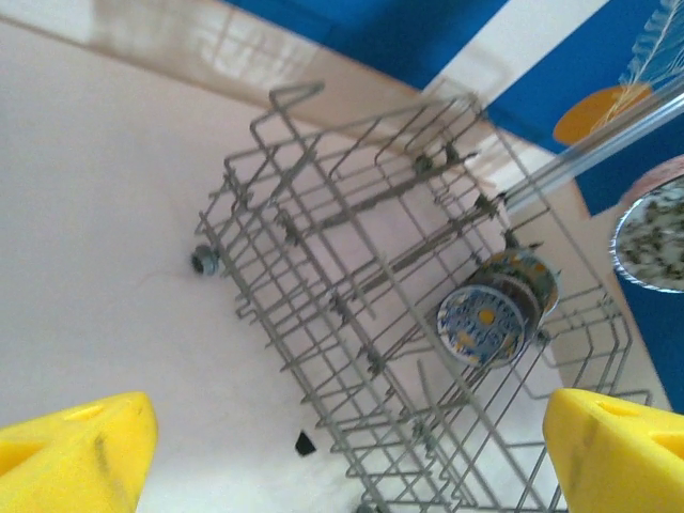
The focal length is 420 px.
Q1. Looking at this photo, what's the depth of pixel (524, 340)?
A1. About 55.3 centimeters from the camera.

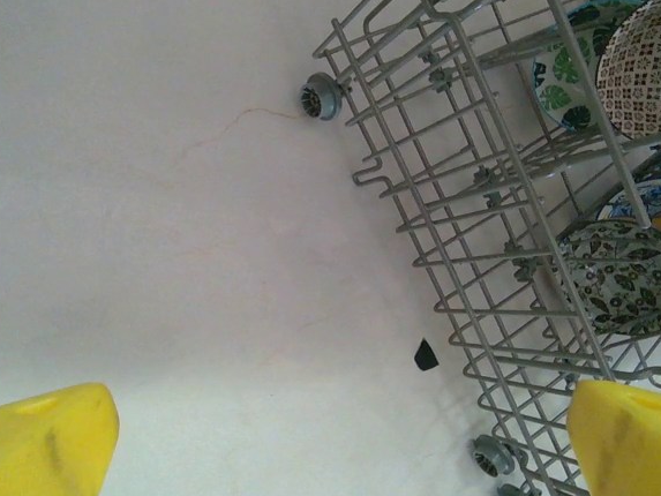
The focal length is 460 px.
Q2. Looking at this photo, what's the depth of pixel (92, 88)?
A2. About 28.7 centimeters from the camera.

